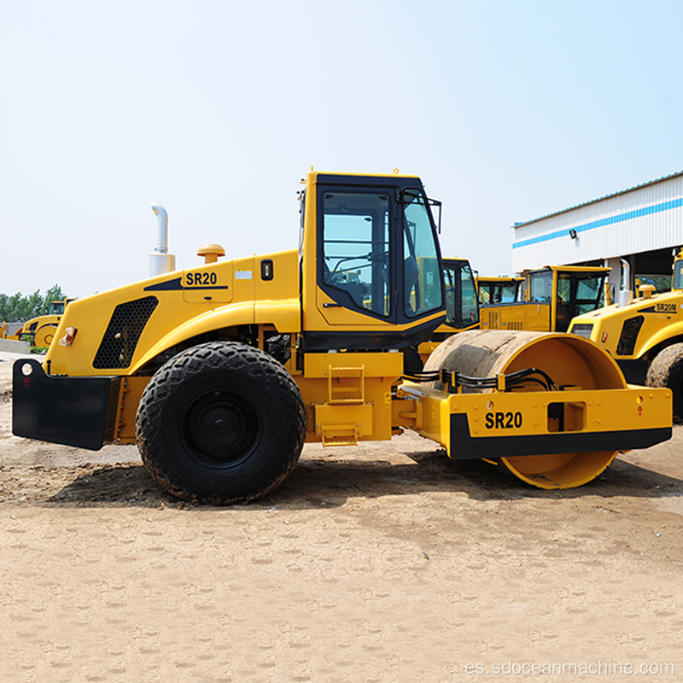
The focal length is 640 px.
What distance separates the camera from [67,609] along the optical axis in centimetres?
332

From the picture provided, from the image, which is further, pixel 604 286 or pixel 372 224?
pixel 604 286

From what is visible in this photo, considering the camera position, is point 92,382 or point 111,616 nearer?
point 111,616

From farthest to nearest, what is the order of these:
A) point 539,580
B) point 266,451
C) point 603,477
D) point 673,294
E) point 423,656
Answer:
1. point 673,294
2. point 603,477
3. point 266,451
4. point 539,580
5. point 423,656

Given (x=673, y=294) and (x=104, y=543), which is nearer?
(x=104, y=543)

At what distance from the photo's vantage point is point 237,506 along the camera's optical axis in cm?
509

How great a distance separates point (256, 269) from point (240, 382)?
115 cm

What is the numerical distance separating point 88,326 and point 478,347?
369cm

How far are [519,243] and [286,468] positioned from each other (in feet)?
103

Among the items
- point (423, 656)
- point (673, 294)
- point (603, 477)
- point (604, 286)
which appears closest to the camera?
point (423, 656)

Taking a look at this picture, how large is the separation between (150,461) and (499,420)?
2902 millimetres

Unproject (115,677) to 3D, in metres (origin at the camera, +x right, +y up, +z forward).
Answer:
(-0.96, -1.43, 2.71)

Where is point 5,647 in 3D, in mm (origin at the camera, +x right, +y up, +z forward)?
(-1550, -1412, 2949)

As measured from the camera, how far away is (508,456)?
5.52 m

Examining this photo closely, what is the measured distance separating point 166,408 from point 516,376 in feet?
9.89

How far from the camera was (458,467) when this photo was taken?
6516 mm

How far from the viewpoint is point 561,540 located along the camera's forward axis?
440cm

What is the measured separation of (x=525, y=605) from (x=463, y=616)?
1.22 ft

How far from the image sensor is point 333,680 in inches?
107

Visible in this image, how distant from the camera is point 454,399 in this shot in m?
5.41

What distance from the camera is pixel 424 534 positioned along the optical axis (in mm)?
4492

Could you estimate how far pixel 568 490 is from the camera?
5.69 metres

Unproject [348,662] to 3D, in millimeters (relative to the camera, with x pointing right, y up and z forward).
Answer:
(32, -1431, 2846)
